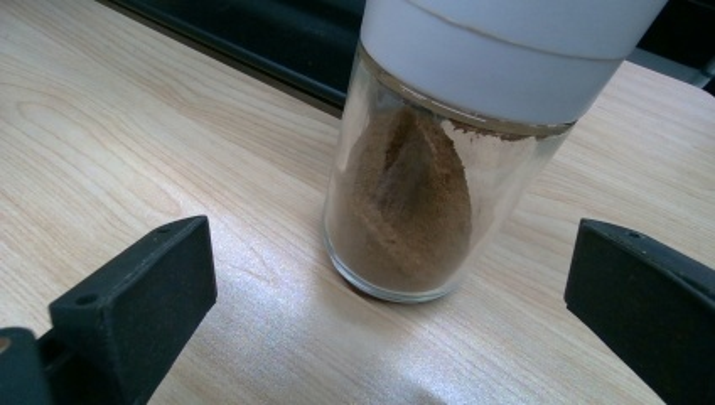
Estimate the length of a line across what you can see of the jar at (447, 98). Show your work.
True size ~ 5.5 cm
Edge pixels: (361, 36), (542, 168)
Apparent size = sqrt((542 - 361)**2 + (168 - 36)**2) = 224 px
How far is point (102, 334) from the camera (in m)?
0.053
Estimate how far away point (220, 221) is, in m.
0.145
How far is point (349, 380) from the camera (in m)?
0.113
